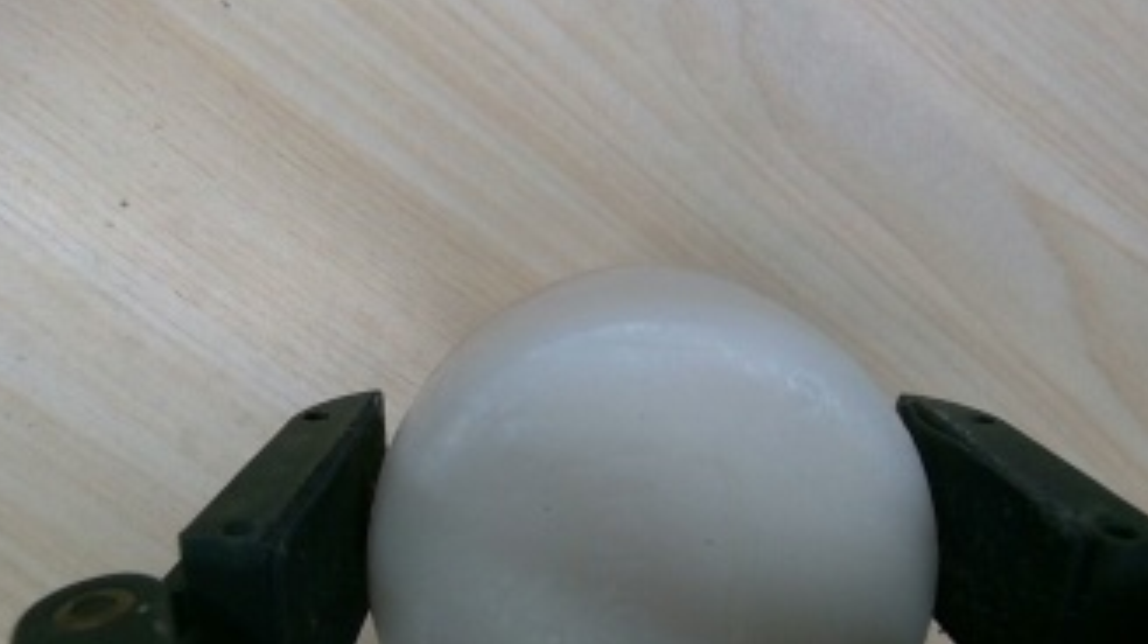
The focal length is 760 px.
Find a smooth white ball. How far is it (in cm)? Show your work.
Pixel: (652, 544)
Endpoints: (372, 540), (932, 540)
Apparent span = 932 - 372 = 560 px
Physical span ~ 5.5 cm
Depth = focal length * physical span / apparent span = 760 * 5.5 / 560 = 7.5 cm
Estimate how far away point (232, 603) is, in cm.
6.4
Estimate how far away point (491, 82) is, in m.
0.142
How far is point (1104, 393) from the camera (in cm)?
15.5
